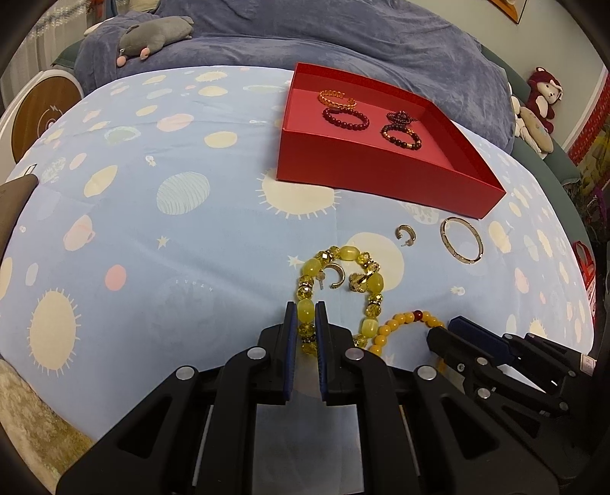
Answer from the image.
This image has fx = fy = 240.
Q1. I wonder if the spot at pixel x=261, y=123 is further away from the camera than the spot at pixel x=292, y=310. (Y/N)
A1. Y.

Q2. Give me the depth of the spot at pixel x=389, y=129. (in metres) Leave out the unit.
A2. 0.288

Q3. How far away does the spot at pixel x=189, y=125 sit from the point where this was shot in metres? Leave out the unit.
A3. 0.220

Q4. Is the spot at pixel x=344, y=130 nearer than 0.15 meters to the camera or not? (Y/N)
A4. N.

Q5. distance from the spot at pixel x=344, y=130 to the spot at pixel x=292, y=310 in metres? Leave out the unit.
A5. 0.235

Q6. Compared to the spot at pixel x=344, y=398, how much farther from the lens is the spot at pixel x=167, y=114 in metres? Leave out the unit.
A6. 0.166

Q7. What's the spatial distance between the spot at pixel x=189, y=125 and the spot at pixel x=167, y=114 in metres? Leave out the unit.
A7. 0.059

